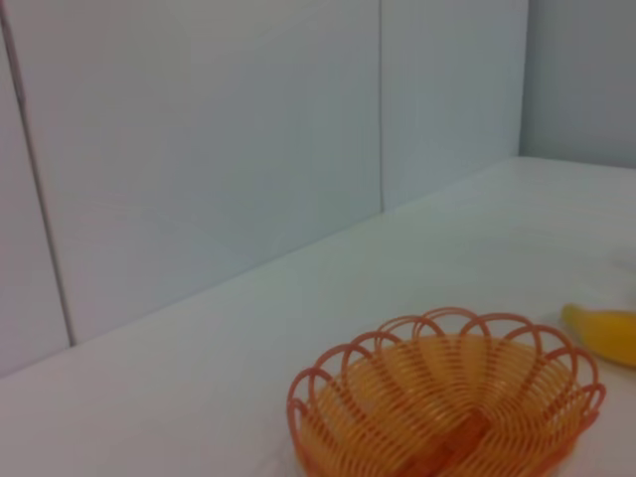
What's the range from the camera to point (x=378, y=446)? 0.312 metres.
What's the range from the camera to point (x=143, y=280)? 0.471 metres.
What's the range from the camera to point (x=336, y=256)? 0.584 metres.
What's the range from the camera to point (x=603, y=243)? 0.582 metres.
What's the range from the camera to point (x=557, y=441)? 0.293 metres.
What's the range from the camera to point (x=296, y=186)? 0.574 metres.
